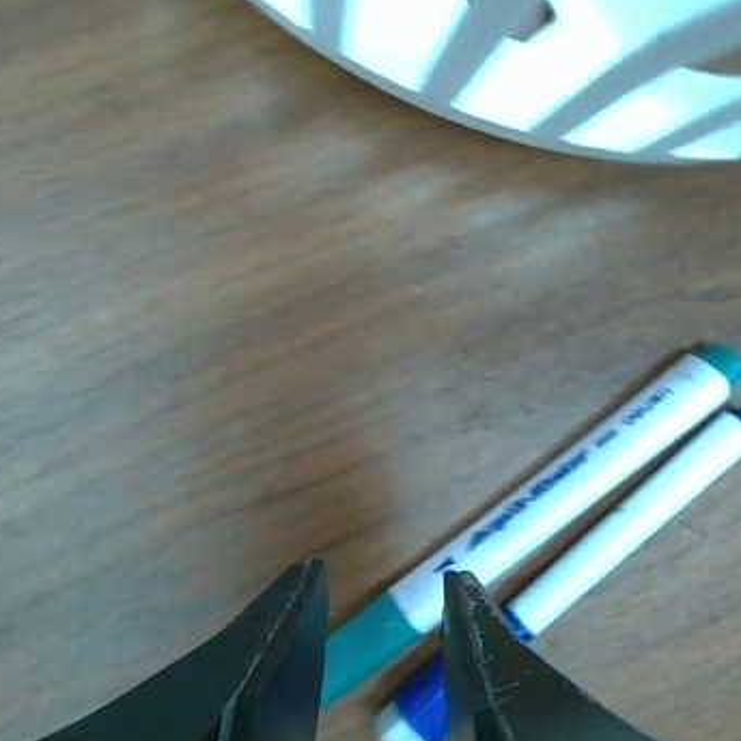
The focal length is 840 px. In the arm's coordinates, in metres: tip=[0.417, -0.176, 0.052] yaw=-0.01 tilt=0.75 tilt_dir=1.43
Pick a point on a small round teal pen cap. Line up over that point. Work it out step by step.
Small round teal pen cap: pixel (380, 632)
Spot straight below the gripper: (368, 538)
Gap right in the picture ≈ 0.002 m
Gap up in the picture ≈ -0.019 m
Picture right, in the arm's axes = (cos(yaw), sin(yaw)) = (cos(-0.01), sin(-0.01)) = (1.000, -0.010)
Picture up, in the arm's axes = (-sin(yaw), cos(yaw)) = (0.010, 1.000)
Move = gap right * picture right + gap up * picture up = 0.002 * (1.000, -0.010) + (-0.019) * (0.010, 1.000) = (0.002, -0.019) m
Target = tip + move = (0.417, -0.176) + (0.002, -0.019) = (0.419, -0.195) m
Distance to move = sqrt(0.002^2 + (-0.019)^2) = 0.019 m
Lined up before moving (within 0.02 m)? 0.019 < 0.02, so yes
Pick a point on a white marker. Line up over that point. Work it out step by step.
White marker: pixel (701, 380)
Spot straight below the gripper: (368, 538)
Gap right in the picture ≈ 0.073 m
Gap up in the picture ≈ 0.036 m
Picture right, in the arm's axes = (cos(yaw), sin(yaw)) = (cos(-0.01), sin(-0.01)) = (1.000, -0.010)
Picture up, in the arm's axes = (-sin(yaw), cos(yaw)) = (0.010, 1.000)
Move = gap right * picture right + gap up * picture up = 0.073 * (1.000, -0.010) + 0.036 * (0.010, 1.000) = (0.073, 0.035) m
Target = tip + move = (0.417, -0.176) + (0.073, 0.035) = (0.490, -0.141) m
Distance to move = sqrt(0.073^2 + 0.035^2) = 0.081 m
Lined up before moving (within 0.02 m)? 0.081 >= 0.02, so no
